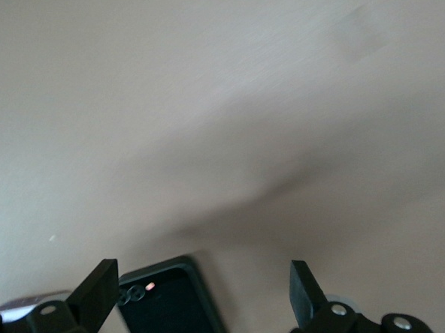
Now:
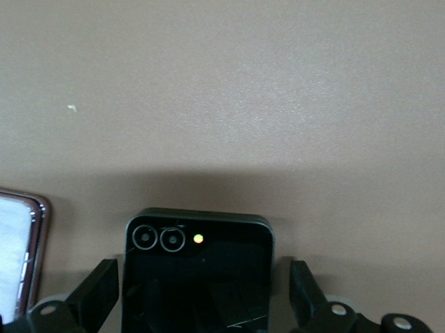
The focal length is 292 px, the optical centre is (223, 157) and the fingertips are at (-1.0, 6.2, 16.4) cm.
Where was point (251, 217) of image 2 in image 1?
[176, 260]
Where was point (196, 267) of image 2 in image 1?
[156, 302]
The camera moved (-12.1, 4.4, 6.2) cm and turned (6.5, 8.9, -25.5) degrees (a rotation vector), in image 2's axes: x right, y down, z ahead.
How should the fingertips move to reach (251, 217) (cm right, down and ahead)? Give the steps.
In image 1: (176, 260)
Lens distortion: small
With the camera's turn undone = (176, 260) rotated by (-6.5, -8.9, 25.5) degrees = (74, 260)
Disparity in x = 74 - 251 = -177 px
Pixels from centre = 74 - 223 = -149 px
Depth = (focal length * move right - pixels from centre * move ahead) / disparity = (292 * (-12.1) - (-149) * 6.2) / (-177) = (-3533.2 - (-923.8)) / (-177) = -2609.4 / (-177) = 14.7 cm
Right of the camera = (x - centre x) * depth / focal length = (251 - 223) * 14.7 / 292 = 1.4 cm
Down from the camera = (y - centre y) * depth / focal length = (217 - 157) * 14.7 / 292 = 3.0 cm
Offset = (right, down, depth) - fingertips = (1.4, 3.0, 14.7) - (-1.0, 6.2, 16.4) = (2.4, -3.2, -1.7) cm
Between the fingers? no
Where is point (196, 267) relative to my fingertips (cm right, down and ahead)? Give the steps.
In image 1: (156, 302)
Lens distortion: small
With the camera's turn undone = (156, 302) rotated by (-6.5, -8.9, 25.5) degrees = (29, 296)
Disparity in x = 29 - 196 = -167 px
Pixels from centre = 29 - 223 = -194 px
Depth = (focal length * move right - pixels from centre * move ahead) / disparity = (292 * (-12.1) - (-194) * 6.2) / (-167) = (-3533.2 - (-1202.8)) / (-167) = -2330.4 / (-167) = 14.0 cm
Right of the camera = (x - centre x) * depth / focal length = (196 - 223) * 14.0 / 292 = -1.3 cm
Down from the camera = (y - centre y) * depth / focal length = (267 - 157) * 14.0 / 292 = 5.3 cm
Offset = (right, down, depth) - fingertips = (-1.3, 5.3, 14.0) - (-1.0, 6.2, 16.4) = (-0.3, -0.9, -2.4) cm
Between the fingers? maybe
